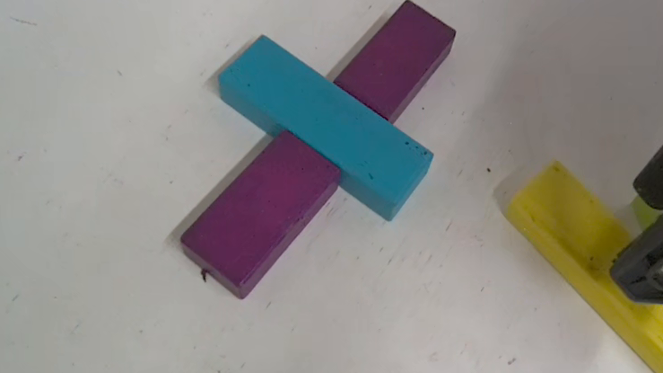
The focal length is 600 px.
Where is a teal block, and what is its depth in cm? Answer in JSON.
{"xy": [269, 84], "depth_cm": 24.9}
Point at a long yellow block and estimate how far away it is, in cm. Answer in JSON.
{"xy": [562, 219], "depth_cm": 24.3}
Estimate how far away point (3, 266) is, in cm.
21.8
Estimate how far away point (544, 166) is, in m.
0.270
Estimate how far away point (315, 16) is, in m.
0.288
